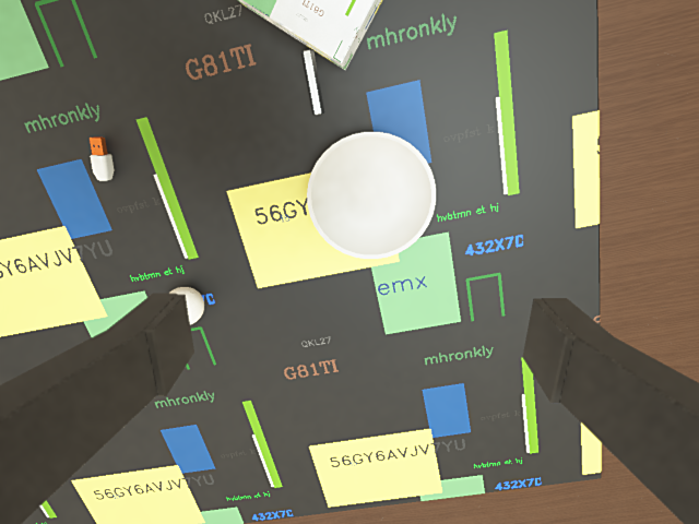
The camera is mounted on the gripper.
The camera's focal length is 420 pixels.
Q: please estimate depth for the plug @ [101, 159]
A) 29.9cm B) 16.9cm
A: A
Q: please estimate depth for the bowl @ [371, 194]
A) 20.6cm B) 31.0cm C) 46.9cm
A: B
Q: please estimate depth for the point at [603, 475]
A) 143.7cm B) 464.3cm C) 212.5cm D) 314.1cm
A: A
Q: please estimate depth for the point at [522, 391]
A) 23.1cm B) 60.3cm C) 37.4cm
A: C
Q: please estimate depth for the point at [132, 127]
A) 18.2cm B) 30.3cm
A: B
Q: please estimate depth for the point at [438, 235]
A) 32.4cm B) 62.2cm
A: A
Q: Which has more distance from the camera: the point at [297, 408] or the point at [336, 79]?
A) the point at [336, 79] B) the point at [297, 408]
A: B
